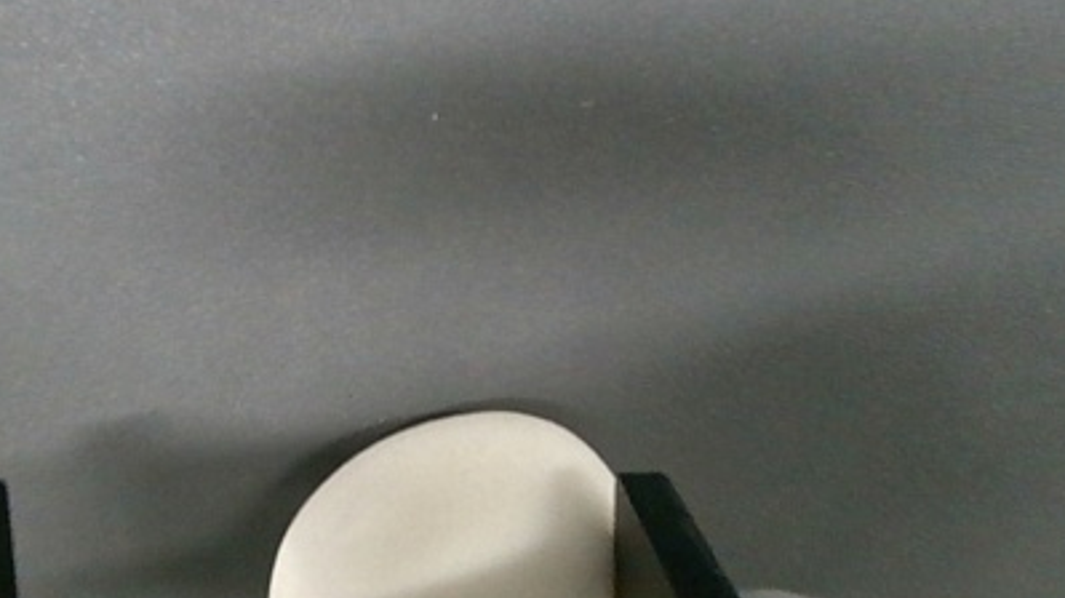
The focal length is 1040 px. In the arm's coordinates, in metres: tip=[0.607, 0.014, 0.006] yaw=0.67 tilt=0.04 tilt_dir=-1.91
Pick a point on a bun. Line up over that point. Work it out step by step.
Bun: pixel (455, 596)
Spot straight below the gripper: (317, 544)
Error right in the picture ≈ 0.021 m
Error up in the picture ≈ -0.008 m
Picture right, in the arm's axes = (cos(yaw), sin(yaw)) = (cos(0.67), sin(0.67)) = (0.784, 0.621)
Picture up, in the arm's axes = (-sin(yaw), cos(yaw)) = (-0.621, 0.784)
Move = error right × picture right + error up × picture up = 0.021 × (0.784, 0.621) + (-0.008) × (-0.621, 0.784) = (0.021, 0.007) m
New position = tip + move = (0.607, 0.014) + (0.021, 0.007) = (0.628, 0.021) m
Distance to move = √(0.021² + 0.007²) = 0.022 m
Lined up to begin with (within 0.02 m)? 0.022 ≥ 0.02, so no
